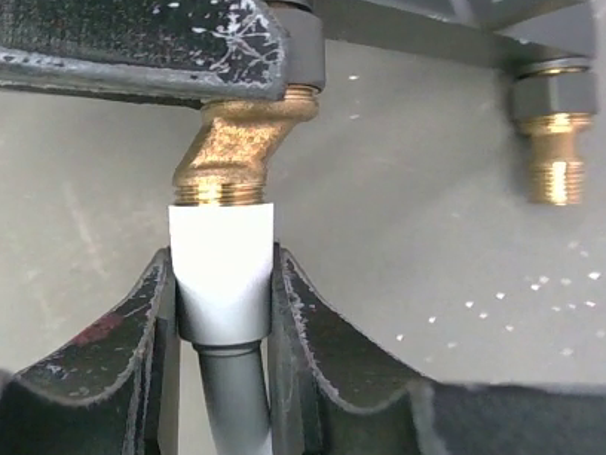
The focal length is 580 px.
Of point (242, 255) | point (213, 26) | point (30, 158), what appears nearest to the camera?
point (213, 26)

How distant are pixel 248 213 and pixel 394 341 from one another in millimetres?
125

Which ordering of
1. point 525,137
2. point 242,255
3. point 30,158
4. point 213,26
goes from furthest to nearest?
point 525,137, point 30,158, point 242,255, point 213,26

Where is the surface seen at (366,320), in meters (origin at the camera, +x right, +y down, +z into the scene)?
(0.023, 0.035, 0.226)

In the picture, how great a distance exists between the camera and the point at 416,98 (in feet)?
0.764

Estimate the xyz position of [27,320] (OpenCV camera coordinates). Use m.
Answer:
(-0.102, 0.035, 0.210)

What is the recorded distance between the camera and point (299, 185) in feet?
0.738

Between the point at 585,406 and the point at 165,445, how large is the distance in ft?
0.256

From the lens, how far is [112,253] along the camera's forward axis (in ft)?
0.705

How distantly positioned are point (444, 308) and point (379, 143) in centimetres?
6.8

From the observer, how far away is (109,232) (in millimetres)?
215

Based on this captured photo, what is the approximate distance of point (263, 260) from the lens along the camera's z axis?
0.409 feet

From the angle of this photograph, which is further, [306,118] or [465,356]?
[465,356]

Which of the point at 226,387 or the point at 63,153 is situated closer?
the point at 226,387

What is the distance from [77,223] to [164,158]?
0.134 feet

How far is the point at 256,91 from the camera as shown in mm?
104

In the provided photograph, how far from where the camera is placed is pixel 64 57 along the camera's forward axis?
89mm

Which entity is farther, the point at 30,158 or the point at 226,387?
the point at 30,158

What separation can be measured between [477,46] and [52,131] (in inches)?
6.10

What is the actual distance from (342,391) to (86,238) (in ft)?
0.553

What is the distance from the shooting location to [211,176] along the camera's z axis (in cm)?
11.7

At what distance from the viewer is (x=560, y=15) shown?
198mm

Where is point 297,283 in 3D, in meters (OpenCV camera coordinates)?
(-0.001, 0.011, 0.119)
